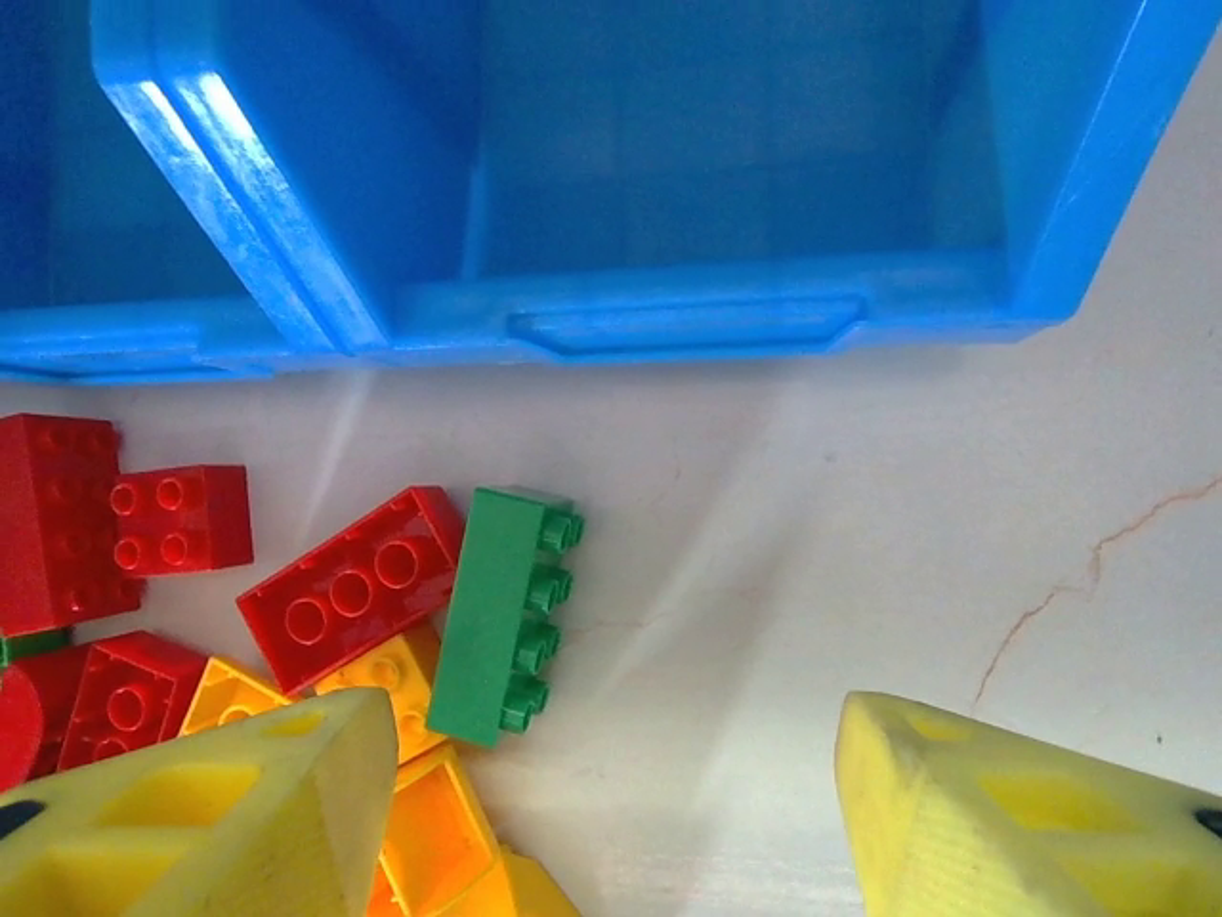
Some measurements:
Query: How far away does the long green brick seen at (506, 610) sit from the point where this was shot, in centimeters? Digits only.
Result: 19
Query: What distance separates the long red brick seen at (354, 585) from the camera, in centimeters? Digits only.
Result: 21
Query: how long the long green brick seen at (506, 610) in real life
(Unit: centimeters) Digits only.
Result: 6
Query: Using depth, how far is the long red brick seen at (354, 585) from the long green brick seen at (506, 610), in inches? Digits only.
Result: 2
